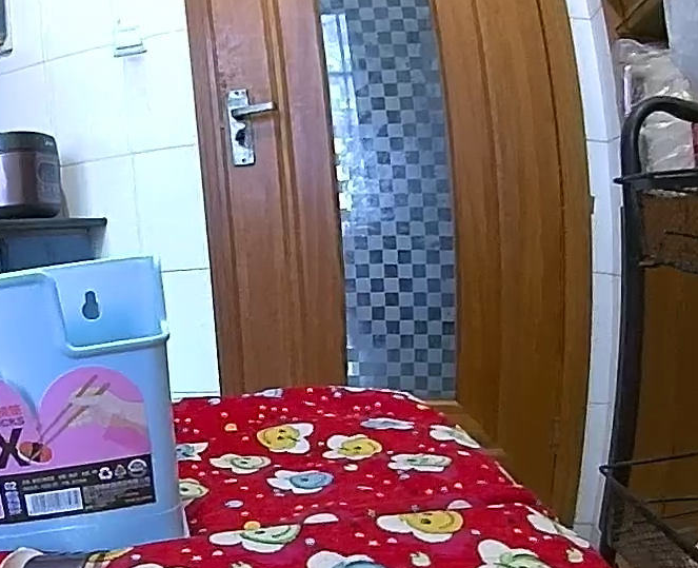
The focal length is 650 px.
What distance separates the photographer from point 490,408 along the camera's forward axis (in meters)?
1.459

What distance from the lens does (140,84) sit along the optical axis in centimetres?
148.6

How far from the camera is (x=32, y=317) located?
10.00 inches

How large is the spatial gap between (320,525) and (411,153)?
1.250 metres

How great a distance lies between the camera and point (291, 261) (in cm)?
146.6

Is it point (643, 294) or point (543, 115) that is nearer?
point (643, 294)

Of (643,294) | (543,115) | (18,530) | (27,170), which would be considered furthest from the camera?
(543,115)

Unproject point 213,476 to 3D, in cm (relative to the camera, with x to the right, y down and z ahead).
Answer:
(-8.4, 11.9, 38.0)

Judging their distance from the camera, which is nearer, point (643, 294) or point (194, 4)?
point (643, 294)

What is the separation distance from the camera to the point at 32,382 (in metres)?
0.255

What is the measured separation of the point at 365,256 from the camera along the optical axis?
1466 millimetres

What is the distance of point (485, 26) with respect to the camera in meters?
1.405

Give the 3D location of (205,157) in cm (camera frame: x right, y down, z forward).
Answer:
(-31.3, -30.0, 145.9)

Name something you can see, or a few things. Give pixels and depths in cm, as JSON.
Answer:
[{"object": "wooden door", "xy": [387, 95], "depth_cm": 143.7}]

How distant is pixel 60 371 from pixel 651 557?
0.380 meters

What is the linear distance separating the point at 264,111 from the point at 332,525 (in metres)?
1.283

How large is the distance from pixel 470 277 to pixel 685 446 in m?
0.640

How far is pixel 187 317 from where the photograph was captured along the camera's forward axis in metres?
1.522
